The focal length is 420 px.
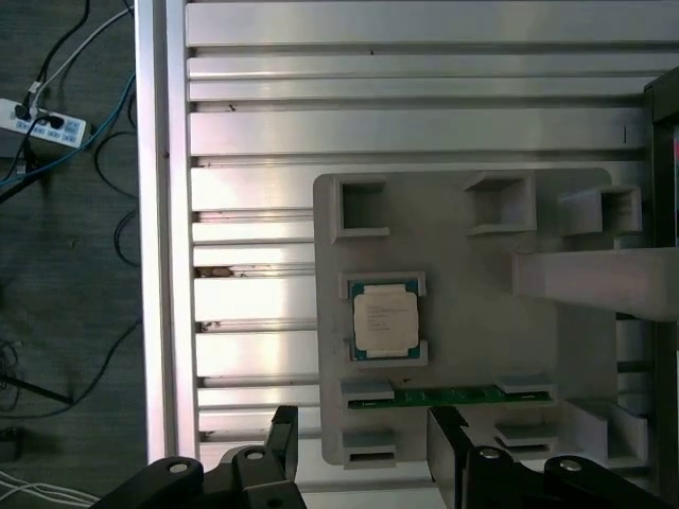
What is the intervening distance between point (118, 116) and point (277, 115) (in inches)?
40.36

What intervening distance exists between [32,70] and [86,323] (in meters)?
0.700

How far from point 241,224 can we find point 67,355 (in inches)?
43.20

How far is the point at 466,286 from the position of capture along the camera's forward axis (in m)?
0.301

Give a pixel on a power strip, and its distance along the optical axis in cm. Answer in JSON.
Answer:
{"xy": [42, 123], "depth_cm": 110.1}

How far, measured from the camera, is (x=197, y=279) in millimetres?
303

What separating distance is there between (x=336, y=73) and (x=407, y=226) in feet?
0.404

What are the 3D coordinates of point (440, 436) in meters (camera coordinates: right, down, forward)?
(0.031, 0.054, 0.128)

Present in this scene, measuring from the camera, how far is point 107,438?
1.136m

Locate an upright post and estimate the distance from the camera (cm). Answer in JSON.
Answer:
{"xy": [594, 280], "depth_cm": 20.6}

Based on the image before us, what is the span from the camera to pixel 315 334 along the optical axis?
0.303 metres

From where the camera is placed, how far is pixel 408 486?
0.309 m

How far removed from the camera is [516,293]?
0.300 meters

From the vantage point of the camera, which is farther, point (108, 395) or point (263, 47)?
point (108, 395)

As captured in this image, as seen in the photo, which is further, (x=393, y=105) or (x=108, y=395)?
(x=108, y=395)

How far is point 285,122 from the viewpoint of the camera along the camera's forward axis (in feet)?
0.997

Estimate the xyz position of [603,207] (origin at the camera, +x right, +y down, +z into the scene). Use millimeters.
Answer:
(181, -36, 284)

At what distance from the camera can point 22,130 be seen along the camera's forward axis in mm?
1095

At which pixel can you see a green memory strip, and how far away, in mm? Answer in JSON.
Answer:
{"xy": [457, 393], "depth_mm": 295}

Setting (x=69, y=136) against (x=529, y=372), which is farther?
(x=69, y=136)
